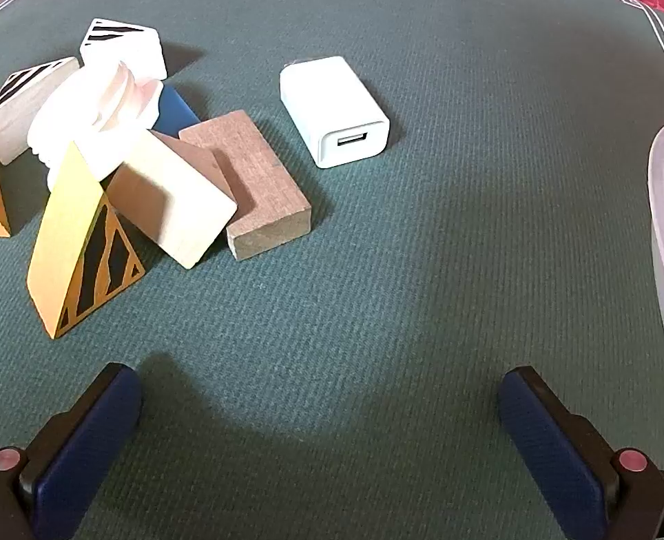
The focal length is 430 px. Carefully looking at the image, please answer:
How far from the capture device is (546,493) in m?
0.078

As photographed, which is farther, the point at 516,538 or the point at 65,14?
the point at 65,14

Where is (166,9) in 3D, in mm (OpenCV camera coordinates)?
(-118, -185, 246)

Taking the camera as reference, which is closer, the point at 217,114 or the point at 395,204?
the point at 395,204

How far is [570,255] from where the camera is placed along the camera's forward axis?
0.142 metres

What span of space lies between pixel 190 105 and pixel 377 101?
8.7 centimetres

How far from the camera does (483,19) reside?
24.5 cm

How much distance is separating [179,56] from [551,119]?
0.204 metres

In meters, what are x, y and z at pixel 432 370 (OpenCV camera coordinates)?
(0.029, 0.029, 0.119)

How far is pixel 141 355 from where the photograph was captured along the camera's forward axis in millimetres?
118

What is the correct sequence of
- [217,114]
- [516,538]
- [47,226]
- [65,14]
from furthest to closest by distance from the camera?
[65,14], [217,114], [47,226], [516,538]

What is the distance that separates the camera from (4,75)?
21.1cm

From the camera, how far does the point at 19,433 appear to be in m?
0.100

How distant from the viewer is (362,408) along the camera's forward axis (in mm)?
113

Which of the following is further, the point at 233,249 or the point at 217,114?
the point at 217,114

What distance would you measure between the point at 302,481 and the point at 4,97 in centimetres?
20.2

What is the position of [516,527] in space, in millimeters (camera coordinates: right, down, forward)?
(51, 72, 94)

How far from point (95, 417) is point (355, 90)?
0.139m

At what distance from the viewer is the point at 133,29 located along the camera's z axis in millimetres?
168

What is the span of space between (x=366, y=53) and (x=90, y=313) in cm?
18.5

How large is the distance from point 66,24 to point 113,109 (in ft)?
0.727

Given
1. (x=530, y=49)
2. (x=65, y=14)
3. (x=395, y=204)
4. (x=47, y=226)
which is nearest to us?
(x=47, y=226)

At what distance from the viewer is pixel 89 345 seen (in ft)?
0.389
